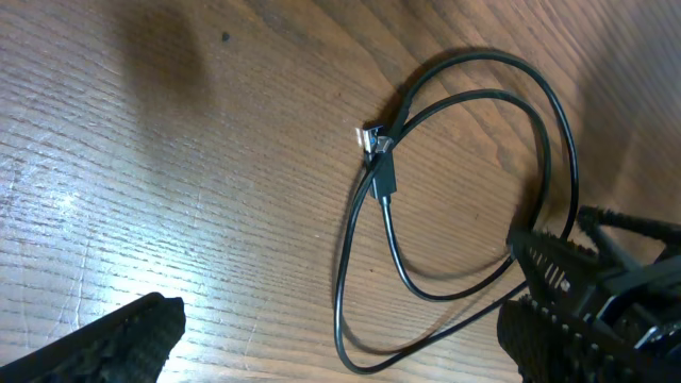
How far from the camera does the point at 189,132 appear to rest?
0.484ft

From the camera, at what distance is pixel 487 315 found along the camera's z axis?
0.287 meters

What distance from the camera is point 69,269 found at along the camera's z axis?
0.146 m

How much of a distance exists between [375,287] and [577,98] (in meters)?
0.193

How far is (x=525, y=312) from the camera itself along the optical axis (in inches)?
3.51

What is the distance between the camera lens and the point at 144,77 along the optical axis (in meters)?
0.134

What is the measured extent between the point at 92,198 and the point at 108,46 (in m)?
0.061

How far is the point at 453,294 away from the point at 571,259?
3.55 inches

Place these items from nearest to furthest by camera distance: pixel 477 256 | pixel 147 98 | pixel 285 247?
1. pixel 147 98
2. pixel 285 247
3. pixel 477 256

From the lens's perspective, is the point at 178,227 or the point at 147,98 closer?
the point at 147,98

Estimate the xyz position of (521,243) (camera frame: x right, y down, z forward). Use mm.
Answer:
(124, 35, 237)

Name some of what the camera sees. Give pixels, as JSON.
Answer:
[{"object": "black cable", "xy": [385, 183]}]

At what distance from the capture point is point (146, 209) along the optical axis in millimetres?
151

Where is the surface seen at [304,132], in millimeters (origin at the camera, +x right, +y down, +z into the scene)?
(-19, -29, 168)

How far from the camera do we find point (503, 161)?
0.759ft

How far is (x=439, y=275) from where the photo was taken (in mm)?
245

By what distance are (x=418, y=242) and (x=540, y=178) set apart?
0.109 metres

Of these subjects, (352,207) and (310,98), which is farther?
(352,207)
